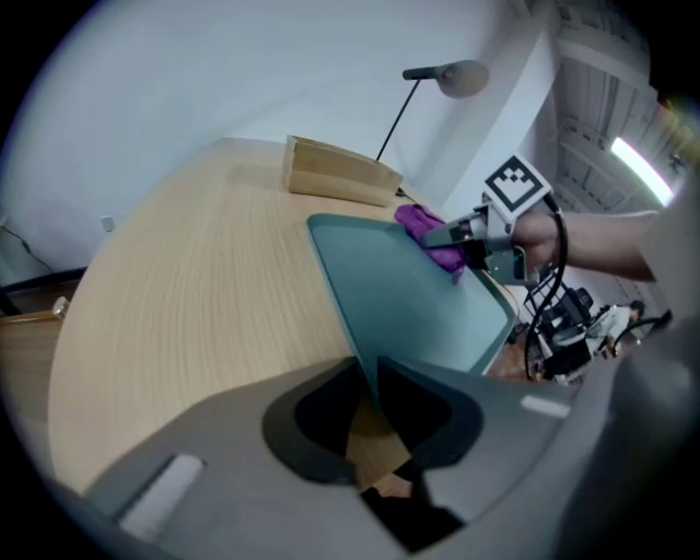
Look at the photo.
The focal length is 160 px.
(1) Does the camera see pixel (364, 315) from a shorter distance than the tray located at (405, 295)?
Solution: yes
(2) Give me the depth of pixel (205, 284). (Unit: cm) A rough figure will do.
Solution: 10
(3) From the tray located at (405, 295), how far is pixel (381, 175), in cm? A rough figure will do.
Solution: 25
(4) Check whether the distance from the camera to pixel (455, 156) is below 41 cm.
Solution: no
